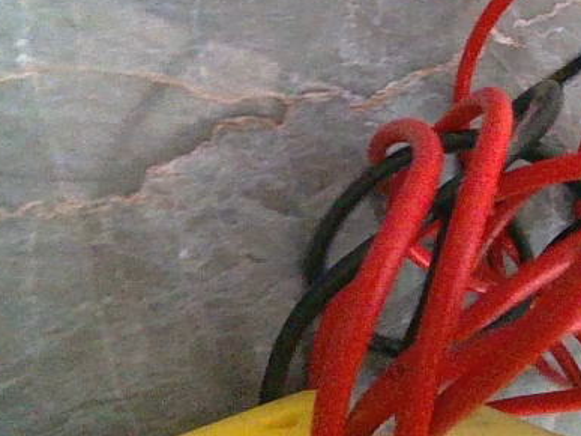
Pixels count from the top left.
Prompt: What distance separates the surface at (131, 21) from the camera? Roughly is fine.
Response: I'd say 8 centimetres.

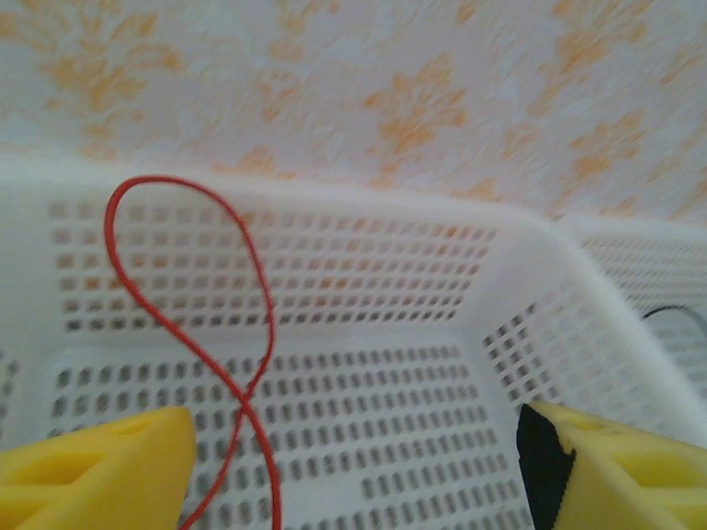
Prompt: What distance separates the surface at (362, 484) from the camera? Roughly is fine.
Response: I'd say 24 centimetres.

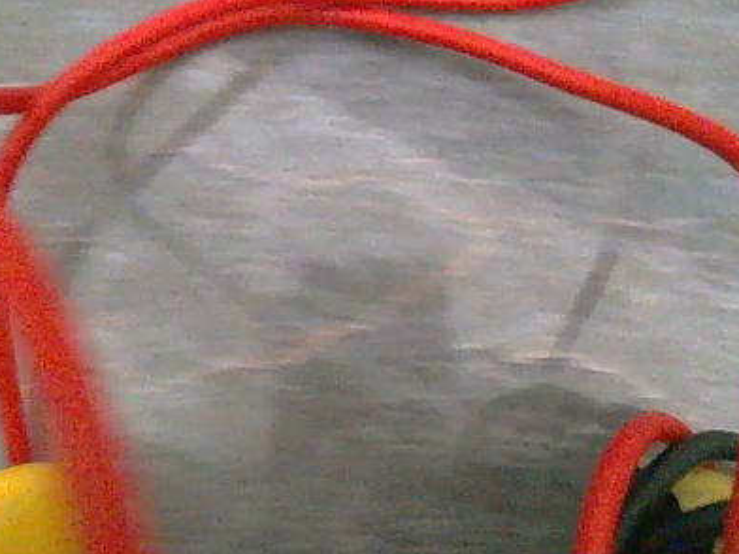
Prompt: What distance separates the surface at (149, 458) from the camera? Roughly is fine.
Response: I'd say 10 centimetres.

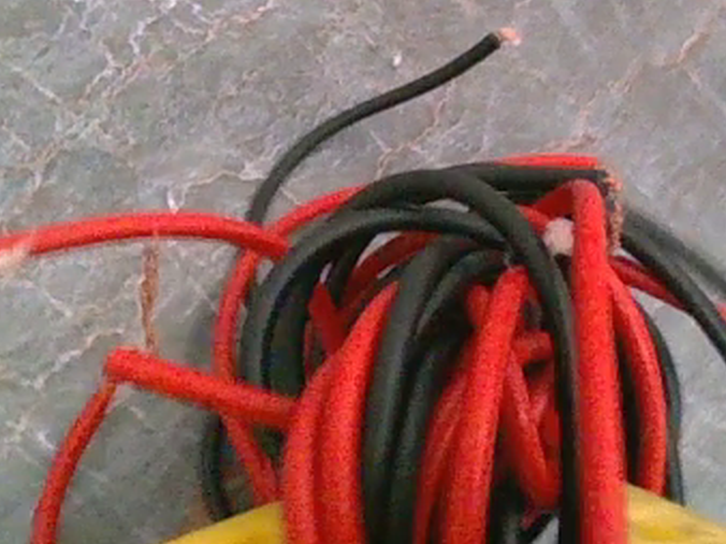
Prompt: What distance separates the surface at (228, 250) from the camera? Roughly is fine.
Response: I'd say 15 centimetres.

